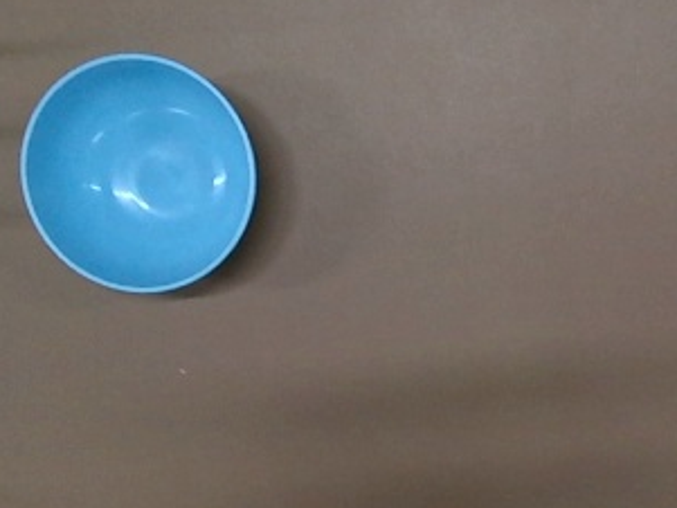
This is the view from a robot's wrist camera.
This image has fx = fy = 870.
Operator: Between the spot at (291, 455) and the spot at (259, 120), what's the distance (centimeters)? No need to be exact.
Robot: 21 cm
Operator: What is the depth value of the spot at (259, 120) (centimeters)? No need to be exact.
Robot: 56 cm
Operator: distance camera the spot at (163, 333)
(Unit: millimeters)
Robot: 581 mm
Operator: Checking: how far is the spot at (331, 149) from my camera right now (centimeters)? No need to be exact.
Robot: 56 cm
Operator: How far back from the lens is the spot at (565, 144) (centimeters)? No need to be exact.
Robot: 53 cm
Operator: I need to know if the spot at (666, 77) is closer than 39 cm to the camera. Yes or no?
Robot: no
